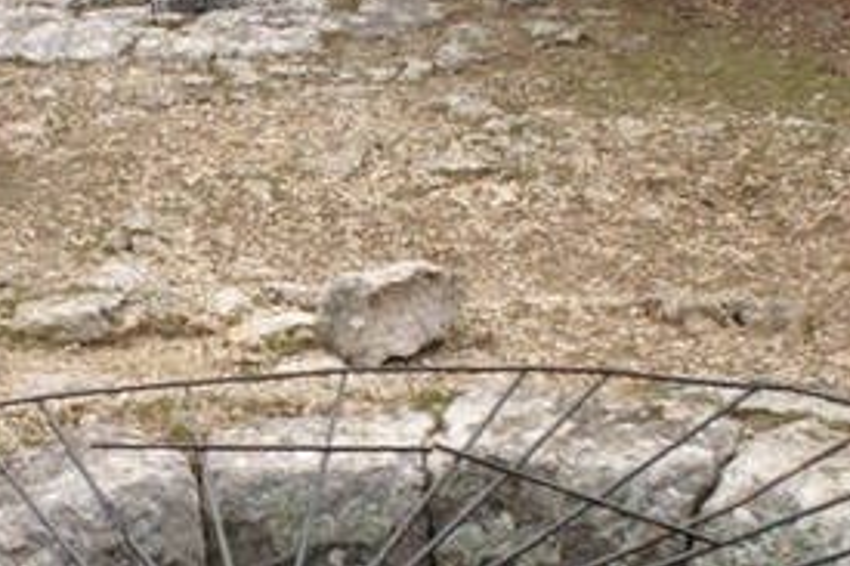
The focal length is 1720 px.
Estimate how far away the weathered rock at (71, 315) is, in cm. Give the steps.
Edge pixels: (11, 317), (127, 317)
True size ≈ 27.1 cm
Size in pixels = 127 - 11 = 116 px
Distance from the camera = focal length · true size / size in pixels = 1720 · 27.1 / 116 = 401.8 cm
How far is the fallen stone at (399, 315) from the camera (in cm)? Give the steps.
Edge pixels: (317, 330), (463, 299)
True size ≈ 33.2 cm
Size in pixels = √((463 - 317)² + (330 - 299)²) = 149 px
Distance from the camera = focal length · true size / size in pixels = 1720 · 33.2 / 149 = 383.2 cm
